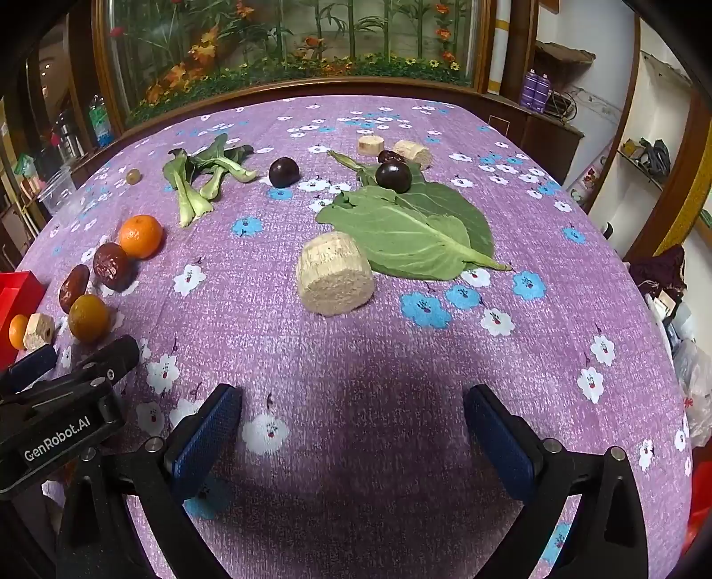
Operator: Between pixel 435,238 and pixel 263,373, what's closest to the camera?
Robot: Looks like pixel 263,373.
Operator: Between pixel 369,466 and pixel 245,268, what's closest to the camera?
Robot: Looks like pixel 369,466.
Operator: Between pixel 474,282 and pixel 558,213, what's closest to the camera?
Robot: Looks like pixel 474,282.
